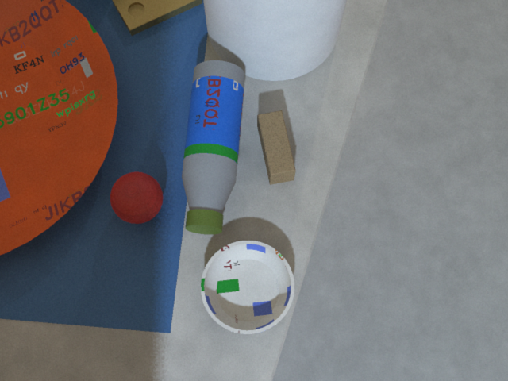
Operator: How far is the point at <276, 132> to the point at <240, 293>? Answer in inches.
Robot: 5 inches
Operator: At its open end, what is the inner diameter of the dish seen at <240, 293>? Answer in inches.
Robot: 3 inches
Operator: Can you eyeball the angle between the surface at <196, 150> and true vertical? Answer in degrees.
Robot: 62°
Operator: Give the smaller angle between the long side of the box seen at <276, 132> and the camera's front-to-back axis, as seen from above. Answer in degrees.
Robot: 11°
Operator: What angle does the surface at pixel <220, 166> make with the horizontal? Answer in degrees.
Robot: 27°
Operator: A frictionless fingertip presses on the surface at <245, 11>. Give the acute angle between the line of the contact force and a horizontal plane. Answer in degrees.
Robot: 0°
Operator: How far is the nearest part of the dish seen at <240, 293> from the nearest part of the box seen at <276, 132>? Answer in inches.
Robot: 2 inches
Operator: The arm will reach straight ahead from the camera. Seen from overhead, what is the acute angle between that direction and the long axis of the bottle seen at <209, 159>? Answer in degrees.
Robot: 4°
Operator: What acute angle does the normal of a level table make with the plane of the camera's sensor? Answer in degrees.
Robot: 72°
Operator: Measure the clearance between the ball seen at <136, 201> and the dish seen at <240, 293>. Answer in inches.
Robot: 2 inches
